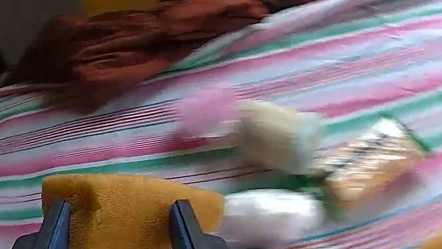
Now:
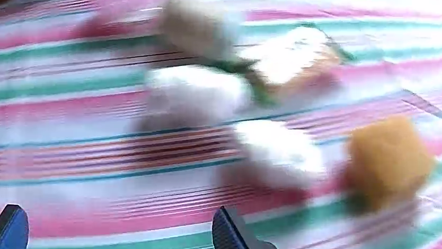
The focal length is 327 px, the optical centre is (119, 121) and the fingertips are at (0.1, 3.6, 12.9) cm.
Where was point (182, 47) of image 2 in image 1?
[262, 160]
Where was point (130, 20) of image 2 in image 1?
[211, 136]
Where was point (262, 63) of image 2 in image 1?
[337, 173]
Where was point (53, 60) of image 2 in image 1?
[141, 174]
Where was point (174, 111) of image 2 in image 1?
[245, 239]
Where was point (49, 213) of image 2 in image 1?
out of view
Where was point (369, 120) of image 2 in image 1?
out of view
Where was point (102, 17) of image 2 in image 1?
[185, 130]
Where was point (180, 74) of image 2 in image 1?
[254, 200]
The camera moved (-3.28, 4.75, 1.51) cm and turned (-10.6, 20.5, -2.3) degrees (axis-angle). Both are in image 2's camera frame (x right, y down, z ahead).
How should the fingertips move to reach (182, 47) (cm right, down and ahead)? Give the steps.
In image 1: (262, 160)
Lens distortion: too large to triangulate
Estimated depth ≈ 26.0 cm
Right of the camera ≈ 5.2 cm
Down from the camera ≈ -6.1 cm
From the fingertips = (right, down, depth) − fingertips = (5.2, -6.1, 26.0) − (0.1, 3.6, 12.9) = (5.1, -9.7, 13.1) cm
If I closed now, would that point be between the fingertips? no
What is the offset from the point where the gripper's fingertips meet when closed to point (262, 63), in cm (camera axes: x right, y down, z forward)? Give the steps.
In image 1: (337, 173)
Lens distortion: too large to triangulate
Estimated depth ≈ 23.9 cm
Right of the camera ≈ 11.3 cm
Down from the camera ≈ -4.6 cm
From the fingertips = (right, down, depth) − fingertips = (11.3, -4.6, 23.9) − (0.1, 3.6, 12.9) = (11.2, -8.2, 11.0) cm
If I closed now, would that point be between the fingertips? no
